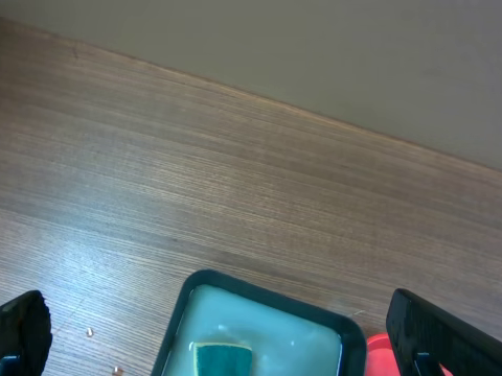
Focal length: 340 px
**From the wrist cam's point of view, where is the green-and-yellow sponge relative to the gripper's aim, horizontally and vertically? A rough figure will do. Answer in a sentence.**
Aiming the tool tip at the green-and-yellow sponge without moving forward requires 0 cm right and 21 cm down.

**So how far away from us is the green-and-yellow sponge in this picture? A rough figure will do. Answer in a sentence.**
Measured from the camera, the green-and-yellow sponge is 31 cm away.

